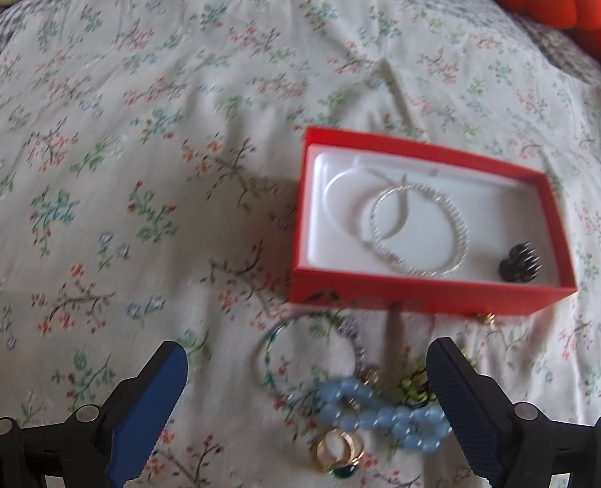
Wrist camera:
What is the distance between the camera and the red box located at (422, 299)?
17.9 cm
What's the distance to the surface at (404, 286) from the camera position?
16.1 cm
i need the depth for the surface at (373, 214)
19.6 cm
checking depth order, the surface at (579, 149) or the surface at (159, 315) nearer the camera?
the surface at (159, 315)
